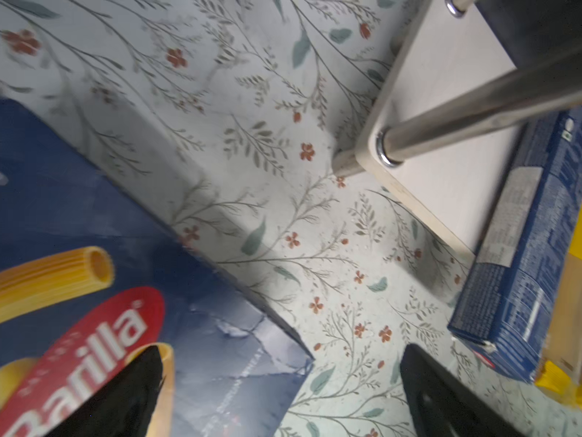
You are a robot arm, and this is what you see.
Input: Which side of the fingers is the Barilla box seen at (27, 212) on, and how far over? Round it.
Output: Left: 4in
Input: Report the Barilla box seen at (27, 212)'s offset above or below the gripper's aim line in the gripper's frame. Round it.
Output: Up: 2in
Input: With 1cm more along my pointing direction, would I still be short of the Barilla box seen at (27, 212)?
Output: Yep
